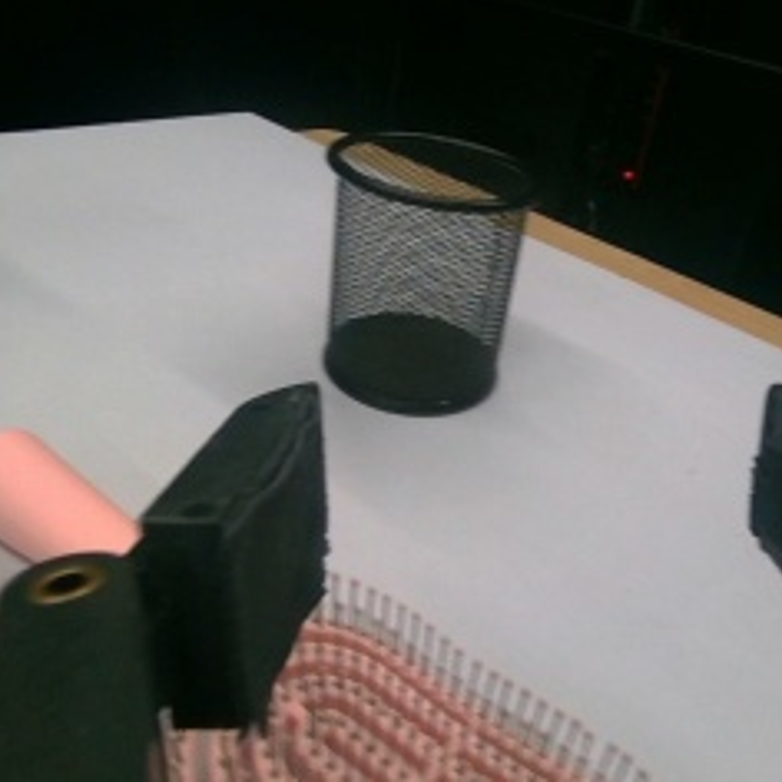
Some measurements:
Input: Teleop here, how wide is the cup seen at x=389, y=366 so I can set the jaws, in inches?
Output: 2.9
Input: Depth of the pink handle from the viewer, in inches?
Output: 8.0
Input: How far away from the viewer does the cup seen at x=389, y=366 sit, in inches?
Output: 12.0
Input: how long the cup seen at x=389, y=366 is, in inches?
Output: 4.8
